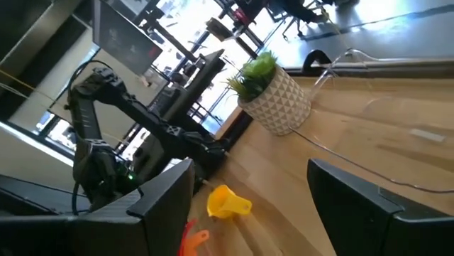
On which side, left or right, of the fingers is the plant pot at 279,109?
right
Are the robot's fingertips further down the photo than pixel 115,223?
no
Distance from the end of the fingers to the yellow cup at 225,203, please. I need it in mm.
407 mm
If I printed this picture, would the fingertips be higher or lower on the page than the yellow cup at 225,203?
higher
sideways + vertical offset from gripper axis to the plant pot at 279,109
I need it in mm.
95 mm to the right and 82 mm down
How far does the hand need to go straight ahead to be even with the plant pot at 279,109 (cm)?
39.1 cm
